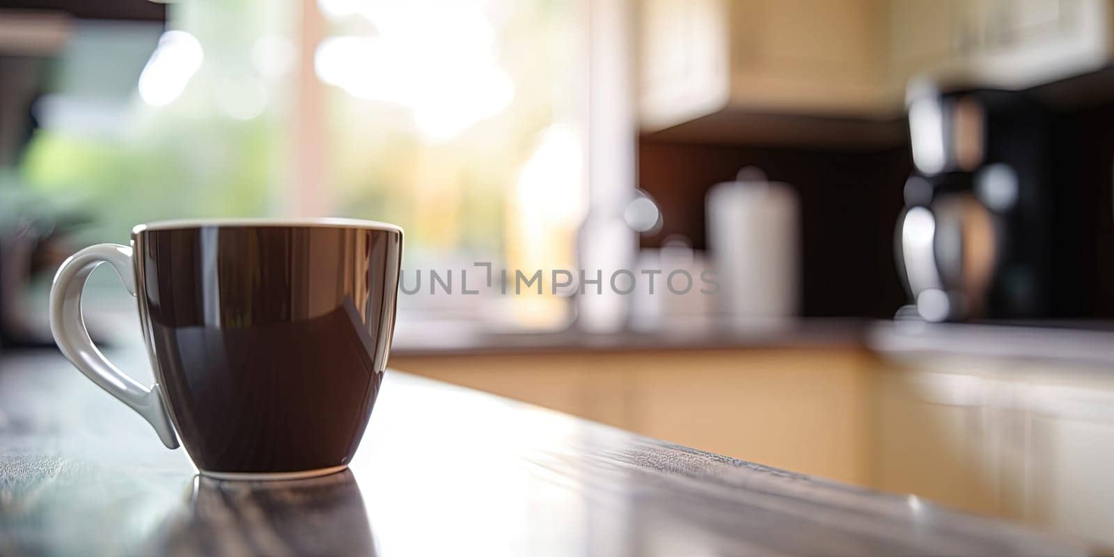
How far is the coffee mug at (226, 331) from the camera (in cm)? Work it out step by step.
Edge pixels: (49, 324), (395, 324)
Actual size ≈ 12.8 cm
Apparent size = 395 − 49 = 346 px
Focal length ≈ 1030 px
Depth = focal length × actual size / apparent size = 1030 × 12.8 / 346 = 38.1 cm
